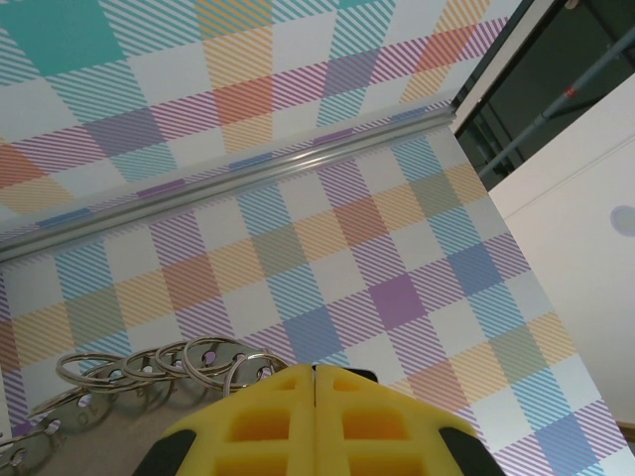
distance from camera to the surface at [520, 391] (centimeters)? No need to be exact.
72 cm

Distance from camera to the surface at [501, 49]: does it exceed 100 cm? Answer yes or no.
Yes

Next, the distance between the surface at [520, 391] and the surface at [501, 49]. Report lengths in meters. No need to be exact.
2.50 m

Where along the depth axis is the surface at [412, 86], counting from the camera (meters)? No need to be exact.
0.74 m

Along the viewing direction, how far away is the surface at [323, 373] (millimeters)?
84 mm

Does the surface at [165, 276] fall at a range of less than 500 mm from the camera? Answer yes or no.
No

